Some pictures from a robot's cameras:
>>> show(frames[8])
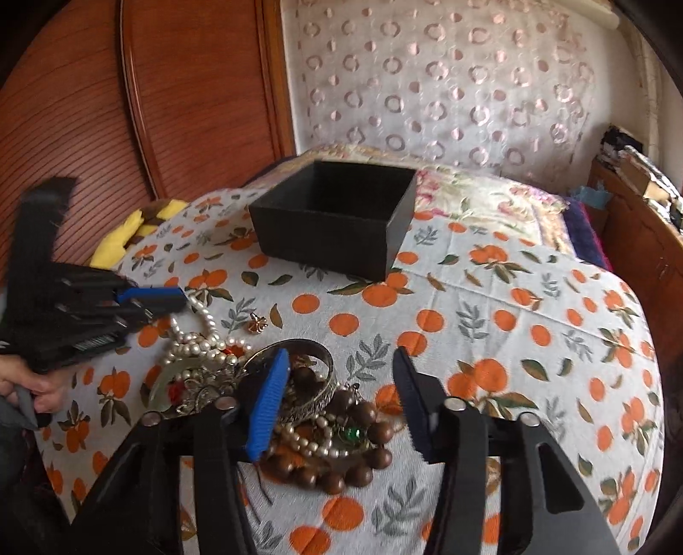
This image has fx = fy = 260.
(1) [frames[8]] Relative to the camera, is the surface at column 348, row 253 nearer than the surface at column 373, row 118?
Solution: yes
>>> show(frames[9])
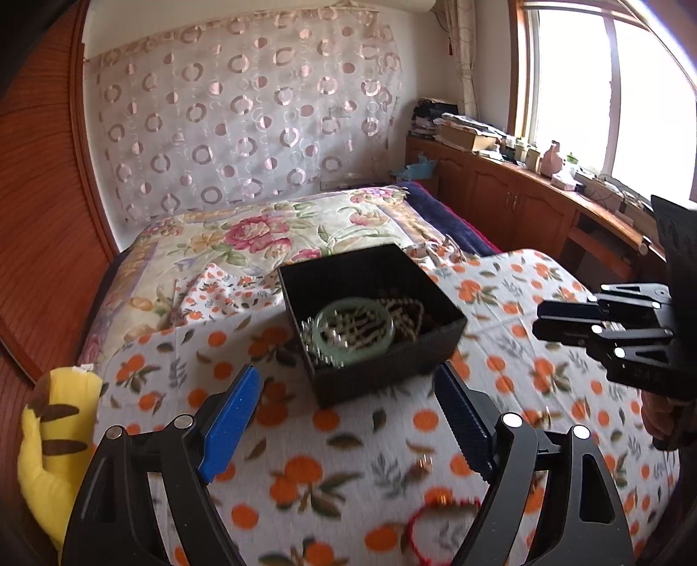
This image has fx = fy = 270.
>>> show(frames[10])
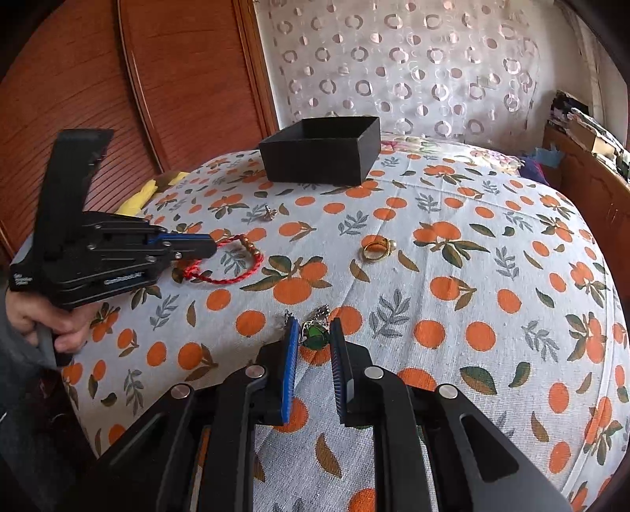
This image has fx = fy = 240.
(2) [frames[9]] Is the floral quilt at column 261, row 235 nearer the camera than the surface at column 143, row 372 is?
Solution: no
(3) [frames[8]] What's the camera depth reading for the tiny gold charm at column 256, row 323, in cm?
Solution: 18.7 cm
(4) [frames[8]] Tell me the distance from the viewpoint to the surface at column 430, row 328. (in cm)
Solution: 17.8 cm
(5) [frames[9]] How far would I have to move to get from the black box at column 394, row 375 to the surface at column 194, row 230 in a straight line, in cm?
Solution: 112.8 cm
